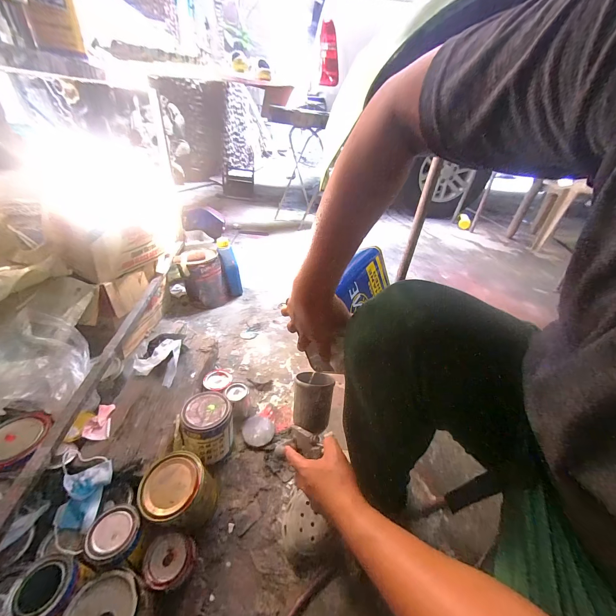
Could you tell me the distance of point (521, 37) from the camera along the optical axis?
19.4 centimetres

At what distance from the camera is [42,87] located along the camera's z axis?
68.97 inches

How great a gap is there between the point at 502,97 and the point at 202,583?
0.770 meters

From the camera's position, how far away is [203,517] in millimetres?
542

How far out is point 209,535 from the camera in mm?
524

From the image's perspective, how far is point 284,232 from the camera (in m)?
1.913

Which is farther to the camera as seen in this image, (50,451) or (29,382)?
(29,382)

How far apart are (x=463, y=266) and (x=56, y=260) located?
6.134ft

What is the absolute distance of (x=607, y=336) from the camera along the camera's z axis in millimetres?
187

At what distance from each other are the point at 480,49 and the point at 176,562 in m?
0.752

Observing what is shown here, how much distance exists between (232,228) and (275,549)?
5.665 feet

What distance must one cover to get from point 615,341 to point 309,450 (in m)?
0.413

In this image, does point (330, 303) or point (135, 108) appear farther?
point (135, 108)

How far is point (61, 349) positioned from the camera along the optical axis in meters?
0.650

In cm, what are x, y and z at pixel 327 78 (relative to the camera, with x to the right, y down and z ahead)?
(13.8, -167.1, 199.6)

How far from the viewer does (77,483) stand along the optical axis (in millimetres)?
468

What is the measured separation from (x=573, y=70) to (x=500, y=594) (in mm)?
395

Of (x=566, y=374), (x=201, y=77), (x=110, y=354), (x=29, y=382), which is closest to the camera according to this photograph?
(x=566, y=374)

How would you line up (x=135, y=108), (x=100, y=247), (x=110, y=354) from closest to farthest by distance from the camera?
(x=110, y=354), (x=100, y=247), (x=135, y=108)

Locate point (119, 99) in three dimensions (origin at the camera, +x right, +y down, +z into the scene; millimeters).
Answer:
(-1350, -1496, 1967)

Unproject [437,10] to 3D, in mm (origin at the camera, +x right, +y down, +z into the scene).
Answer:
(261, -597, 551)

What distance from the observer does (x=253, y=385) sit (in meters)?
0.813

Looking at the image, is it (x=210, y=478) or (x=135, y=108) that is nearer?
(x=210, y=478)
